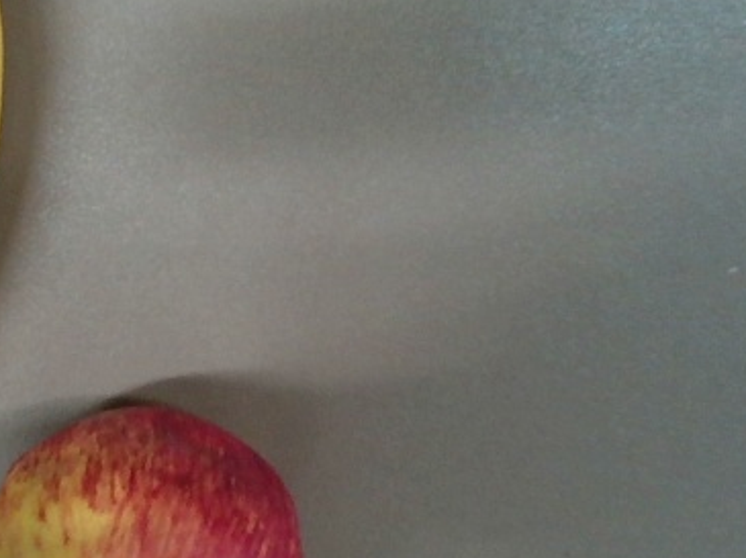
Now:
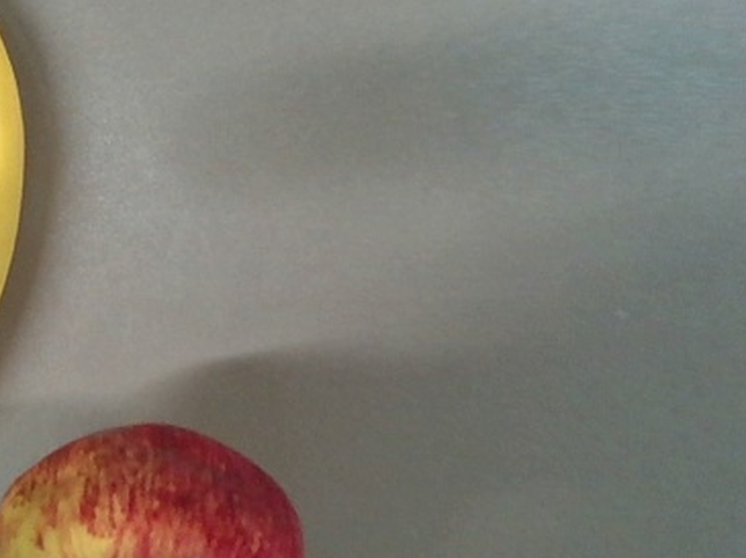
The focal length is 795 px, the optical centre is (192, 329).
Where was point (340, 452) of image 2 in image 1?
[384, 433]
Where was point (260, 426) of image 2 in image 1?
[289, 400]
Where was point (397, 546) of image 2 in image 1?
[448, 544]
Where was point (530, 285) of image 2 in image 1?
[625, 233]
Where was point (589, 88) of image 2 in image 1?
out of view
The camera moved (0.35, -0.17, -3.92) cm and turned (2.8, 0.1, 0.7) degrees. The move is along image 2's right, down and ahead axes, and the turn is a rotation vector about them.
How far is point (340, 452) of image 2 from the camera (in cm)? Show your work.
In image 1: (384, 433)
Lens distortion: small
With the camera's turn undone = (384, 433) rotated by (-2.8, -0.1, -0.7) degrees = (385, 470)
Shift in x = 385 - 340 = 45 px
Pixels from centre = 385 - 192 = 193 px
Depth = (focal length * move right - pixels from centre * move ahead) / shift = (795 * 0.35 - 193 * (-3.92)) / 45 = (278.25 - (-756.56)) / 45 = 1034.81 / 45 = 23.0 cm
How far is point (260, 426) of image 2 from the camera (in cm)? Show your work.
In image 1: (289, 400)
Lens distortion: small
With the camera's turn undone = (289, 400) rotated by (-2.8, -0.1, -0.7) degrees = (289, 438)
Shift in x = 289 - 260 = 29 px
Pixels from centre = 289 - 192 = 97 px
Depth = (focal length * move right - pixels from centre * move ahead) / shift = (795 * 0.35 - 97 * (-3.92)) / 29 = (278.25 - (-380.24)) / 29 = 658.49 / 29 = 22.7 cm
